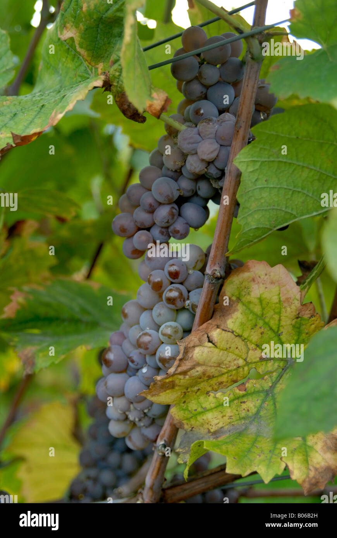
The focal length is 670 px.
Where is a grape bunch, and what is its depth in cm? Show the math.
Location: (189, 147)
Edge pixels: (139, 257), (234, 34)
Span in the image = √((234 - 139)² + (257 - 34)²) = 242 px
Real span ≈ 13.0 cm
Depth = focal length × real span / span in the image = 670 × 13.0 / 242 = 36.0 cm
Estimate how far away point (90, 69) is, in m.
0.35
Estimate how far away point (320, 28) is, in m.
0.32
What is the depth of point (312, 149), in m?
0.33
